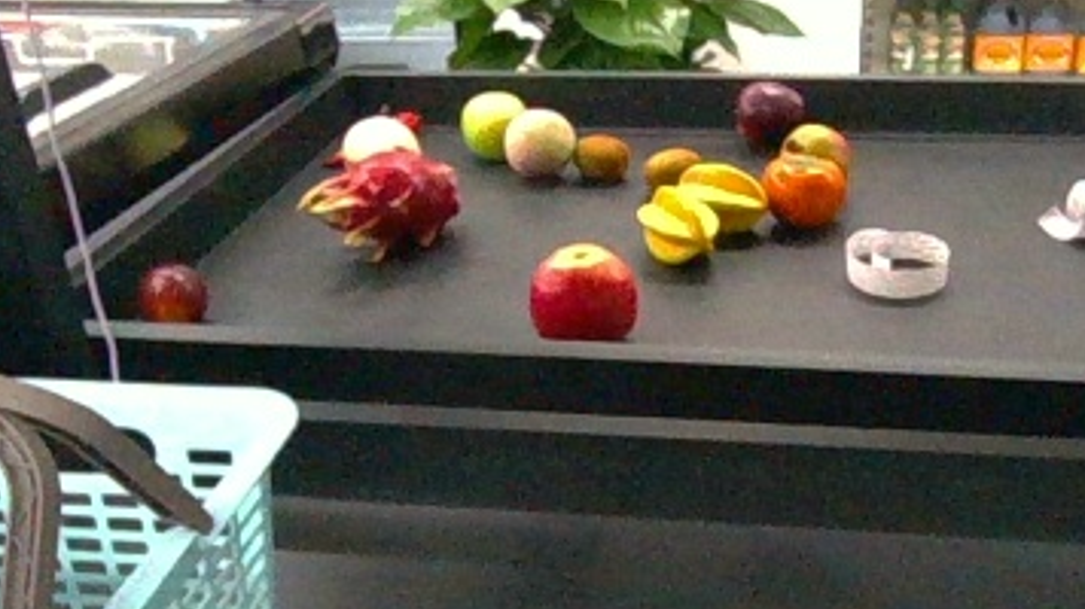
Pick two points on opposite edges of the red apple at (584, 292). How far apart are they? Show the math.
Actual span ≈ 8.9 cm
Edges: (531, 292), (635, 292)
Span in the image = 635 - 531 = 104 px
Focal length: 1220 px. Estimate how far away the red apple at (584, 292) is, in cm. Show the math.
Distance from the camera = focal length · actual span / span in the image = 1220 · 8.9 / 104 = 104.4 cm
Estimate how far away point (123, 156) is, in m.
1.20
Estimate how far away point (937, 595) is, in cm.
78.0
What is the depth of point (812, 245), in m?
1.23
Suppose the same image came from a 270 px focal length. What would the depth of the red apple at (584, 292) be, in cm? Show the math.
Distance from the camera = focal length · actual span / span in the image = 270 · 8.9 / 104 = 23.1 cm
